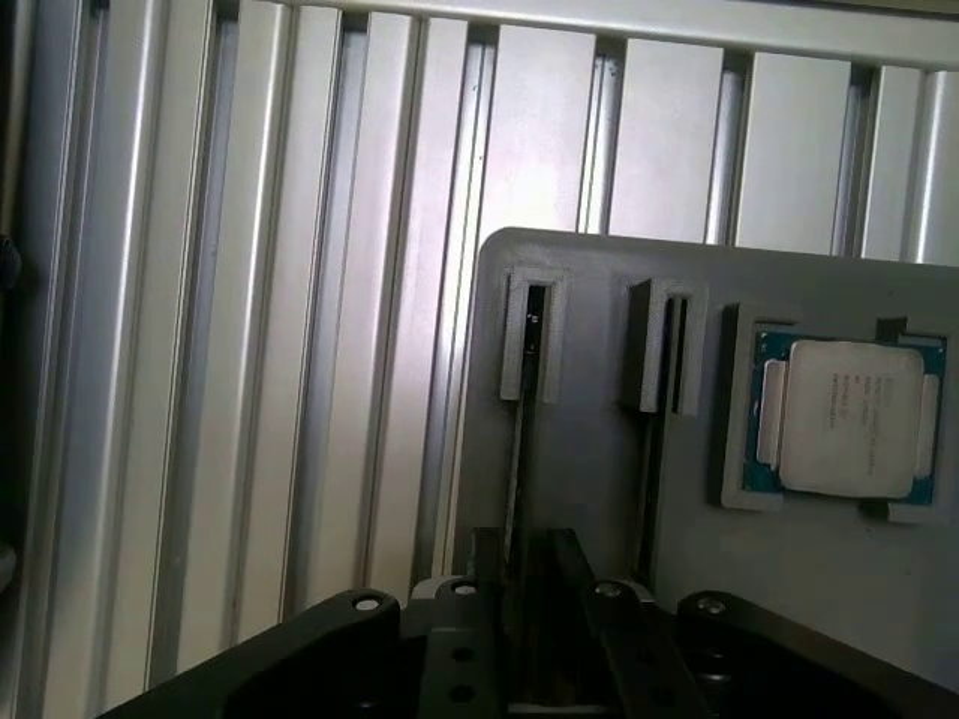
How much distance separates the camera from the square silver processor chip? Use inches. No need to be exact. Leave out the unit. -> 6
For a 0.6 in opening, is the square silver processor chip narrow enough? -> no
